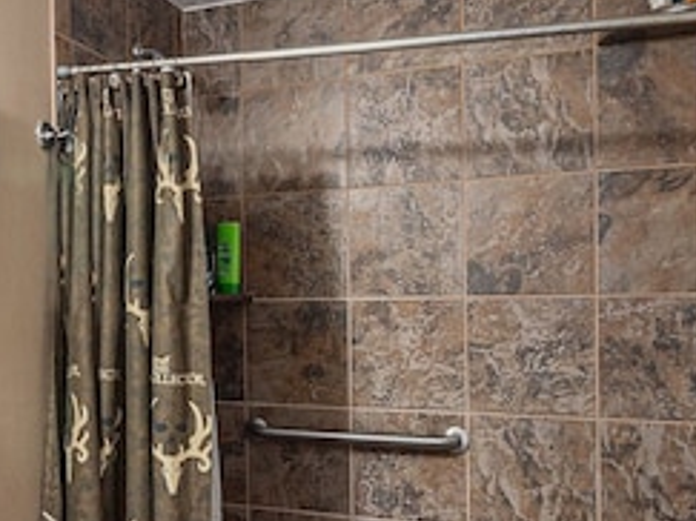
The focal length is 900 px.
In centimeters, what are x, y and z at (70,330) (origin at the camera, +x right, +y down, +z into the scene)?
(-64, 16, 202)

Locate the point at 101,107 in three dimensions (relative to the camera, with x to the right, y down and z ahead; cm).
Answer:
(-57, -36, 208)

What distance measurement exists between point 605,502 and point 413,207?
94cm

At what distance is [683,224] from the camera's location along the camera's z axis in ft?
8.38

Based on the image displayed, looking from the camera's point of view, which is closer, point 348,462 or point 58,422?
point 58,422

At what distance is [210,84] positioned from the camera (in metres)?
2.88

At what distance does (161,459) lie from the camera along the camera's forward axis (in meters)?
1.99

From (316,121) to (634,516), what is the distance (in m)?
1.39

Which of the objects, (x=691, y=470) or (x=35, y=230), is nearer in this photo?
(x=35, y=230)

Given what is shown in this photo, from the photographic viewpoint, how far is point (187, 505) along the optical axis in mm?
1997

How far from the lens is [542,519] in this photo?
258cm

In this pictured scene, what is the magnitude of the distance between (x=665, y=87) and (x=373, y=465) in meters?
1.23

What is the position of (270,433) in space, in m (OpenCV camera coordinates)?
(-0.23, 0.52, 2.71)

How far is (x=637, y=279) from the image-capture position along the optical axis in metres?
2.57

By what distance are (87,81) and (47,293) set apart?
1.67 ft

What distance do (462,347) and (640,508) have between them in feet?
1.97

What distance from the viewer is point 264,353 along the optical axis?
2774 millimetres

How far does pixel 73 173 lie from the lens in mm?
2083

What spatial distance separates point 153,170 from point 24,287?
41 cm

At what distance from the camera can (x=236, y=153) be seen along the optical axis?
9.38ft
